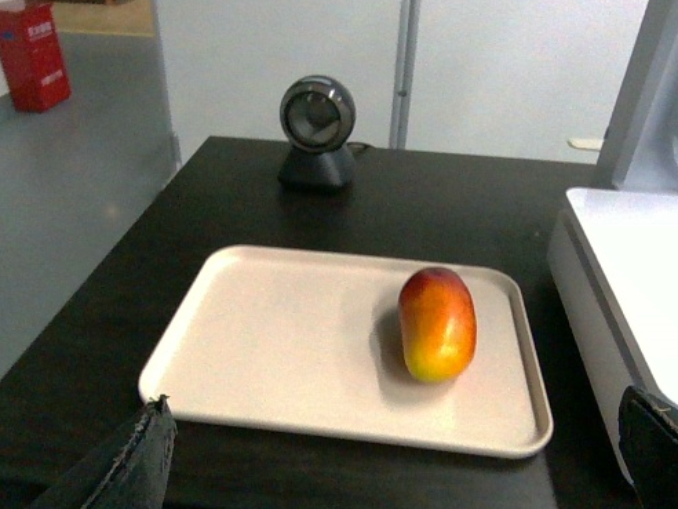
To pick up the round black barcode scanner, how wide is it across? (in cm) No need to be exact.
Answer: 8 cm
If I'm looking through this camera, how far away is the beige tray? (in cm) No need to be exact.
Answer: 47 cm
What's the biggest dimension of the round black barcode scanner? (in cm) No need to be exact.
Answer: 13 cm
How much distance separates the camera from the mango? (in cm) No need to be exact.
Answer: 42 cm
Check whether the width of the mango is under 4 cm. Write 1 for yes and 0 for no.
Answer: 0
